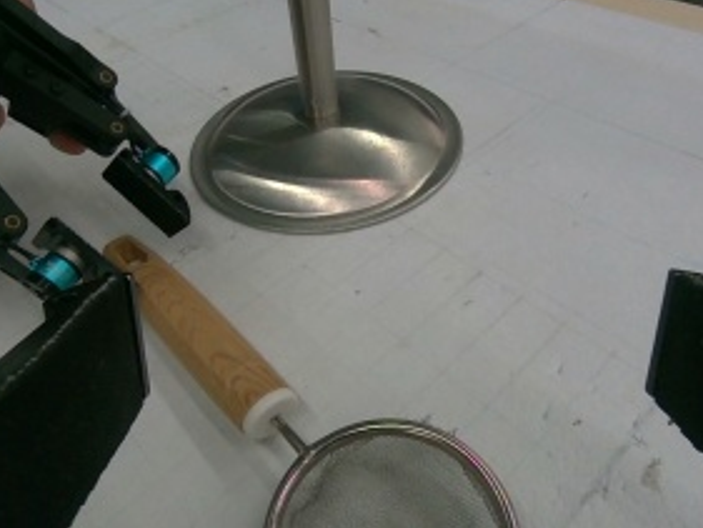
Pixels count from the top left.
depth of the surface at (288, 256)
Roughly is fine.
10 in
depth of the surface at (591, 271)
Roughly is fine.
9 in
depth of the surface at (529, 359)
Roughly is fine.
8 in
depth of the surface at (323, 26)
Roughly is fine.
10 in
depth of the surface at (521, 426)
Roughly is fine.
7 in
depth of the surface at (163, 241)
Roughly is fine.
10 in
